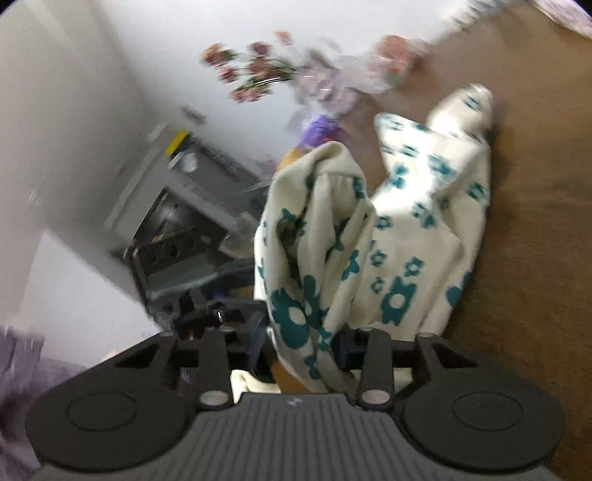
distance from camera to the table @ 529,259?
11.1 cm, roughly.
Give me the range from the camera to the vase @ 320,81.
I'd estimate 83.8 cm.
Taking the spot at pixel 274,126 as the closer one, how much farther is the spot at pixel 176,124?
Around 122.4 cm, I think.
